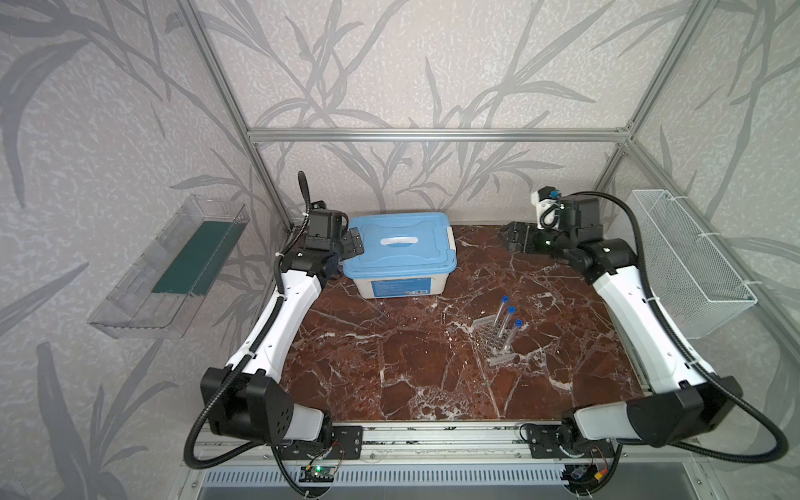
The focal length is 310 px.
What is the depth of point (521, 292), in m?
1.04
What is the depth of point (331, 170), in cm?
109.2
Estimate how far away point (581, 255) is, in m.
0.52
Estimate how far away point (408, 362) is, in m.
0.89
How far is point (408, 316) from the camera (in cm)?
98.1
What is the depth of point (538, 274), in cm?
108.7
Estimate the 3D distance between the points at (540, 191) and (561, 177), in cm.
53.3
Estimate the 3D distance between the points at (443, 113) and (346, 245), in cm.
51.8
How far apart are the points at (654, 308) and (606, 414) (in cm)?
24.3
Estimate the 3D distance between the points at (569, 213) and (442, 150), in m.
0.58
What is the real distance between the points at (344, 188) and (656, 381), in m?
1.04
